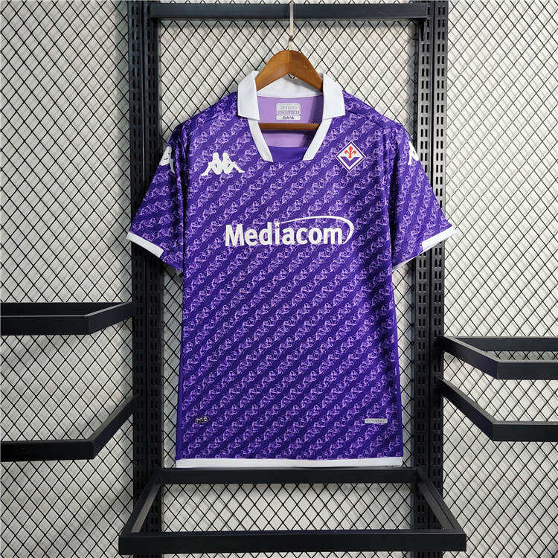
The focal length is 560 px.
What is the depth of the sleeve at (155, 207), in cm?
110.5
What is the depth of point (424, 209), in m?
1.05
